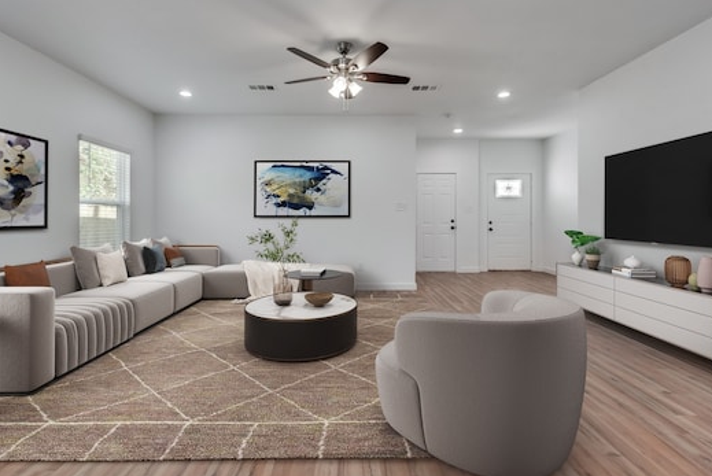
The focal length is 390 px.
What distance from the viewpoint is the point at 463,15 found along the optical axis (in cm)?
308

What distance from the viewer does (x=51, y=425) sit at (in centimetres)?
212

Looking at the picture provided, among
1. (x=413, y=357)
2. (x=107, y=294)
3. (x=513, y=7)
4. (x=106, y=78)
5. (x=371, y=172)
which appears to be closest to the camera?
(x=413, y=357)

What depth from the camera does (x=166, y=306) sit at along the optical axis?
4219 millimetres

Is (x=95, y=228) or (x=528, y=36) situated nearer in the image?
(x=528, y=36)

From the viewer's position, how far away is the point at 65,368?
2736 mm

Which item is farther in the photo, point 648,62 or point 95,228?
point 95,228

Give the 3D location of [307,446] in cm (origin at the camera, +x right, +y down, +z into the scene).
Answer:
(-24, 104, 197)

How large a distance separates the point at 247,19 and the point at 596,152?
4144 millimetres

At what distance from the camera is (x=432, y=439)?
5.97 feet

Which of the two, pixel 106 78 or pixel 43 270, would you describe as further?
pixel 106 78

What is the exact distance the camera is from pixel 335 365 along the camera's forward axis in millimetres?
3040

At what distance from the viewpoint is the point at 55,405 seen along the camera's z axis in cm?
235

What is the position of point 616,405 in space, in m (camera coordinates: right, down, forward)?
(1.60, 1.03, 2.47)

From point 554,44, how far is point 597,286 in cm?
246

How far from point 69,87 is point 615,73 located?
6.05m

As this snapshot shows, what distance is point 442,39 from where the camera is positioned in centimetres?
349

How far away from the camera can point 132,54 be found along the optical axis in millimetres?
3787

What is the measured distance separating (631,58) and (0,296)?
18.9 ft

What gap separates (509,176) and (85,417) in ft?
26.9

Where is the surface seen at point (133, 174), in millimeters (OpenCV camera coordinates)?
(-3233, -923, 5533)

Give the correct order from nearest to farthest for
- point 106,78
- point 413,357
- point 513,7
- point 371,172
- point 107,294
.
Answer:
point 413,357
point 513,7
point 107,294
point 106,78
point 371,172

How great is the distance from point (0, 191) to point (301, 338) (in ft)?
9.83
